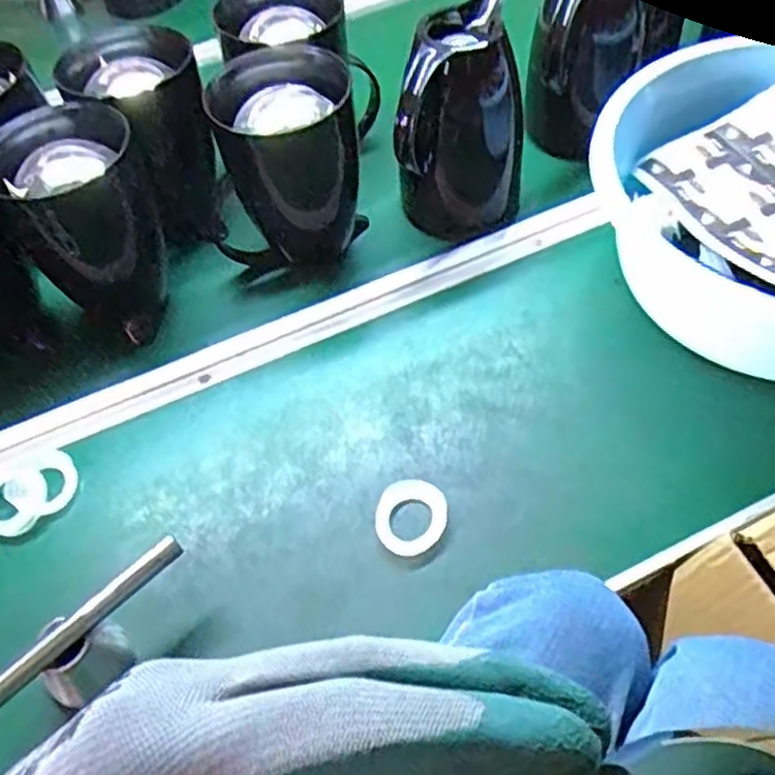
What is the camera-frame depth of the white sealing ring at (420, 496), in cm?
58.7
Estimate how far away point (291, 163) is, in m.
0.670
